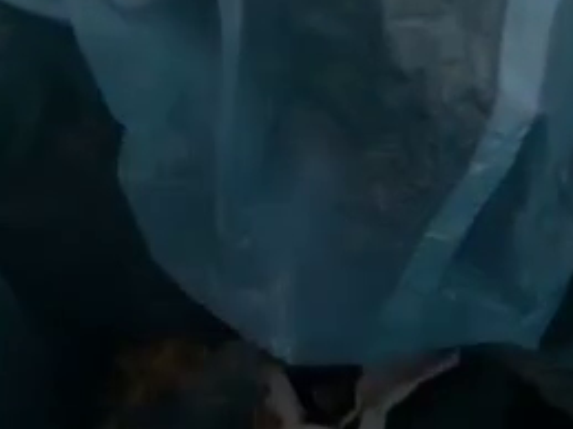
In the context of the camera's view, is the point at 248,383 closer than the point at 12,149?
Yes

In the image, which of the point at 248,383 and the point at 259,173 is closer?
the point at 248,383

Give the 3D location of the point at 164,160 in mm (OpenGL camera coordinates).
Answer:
(-27, 12, -157)

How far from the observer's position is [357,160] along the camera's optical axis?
0.156m

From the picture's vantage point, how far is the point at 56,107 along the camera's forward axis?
150mm

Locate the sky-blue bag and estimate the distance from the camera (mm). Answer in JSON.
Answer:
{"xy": [29, 173], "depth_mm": 163}

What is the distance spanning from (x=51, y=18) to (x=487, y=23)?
0.084 meters

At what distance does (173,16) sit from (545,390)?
9.7cm

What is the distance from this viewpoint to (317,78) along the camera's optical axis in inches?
5.85

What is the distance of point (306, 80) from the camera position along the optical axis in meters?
0.149

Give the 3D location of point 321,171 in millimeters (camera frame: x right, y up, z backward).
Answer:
(8, 10, -159)

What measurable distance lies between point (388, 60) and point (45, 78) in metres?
0.070

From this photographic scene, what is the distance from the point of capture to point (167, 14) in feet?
0.447

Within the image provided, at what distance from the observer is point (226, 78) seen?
14.6 cm

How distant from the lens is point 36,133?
0.155 m

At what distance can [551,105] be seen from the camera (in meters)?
0.156

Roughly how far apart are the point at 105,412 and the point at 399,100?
0.168 meters
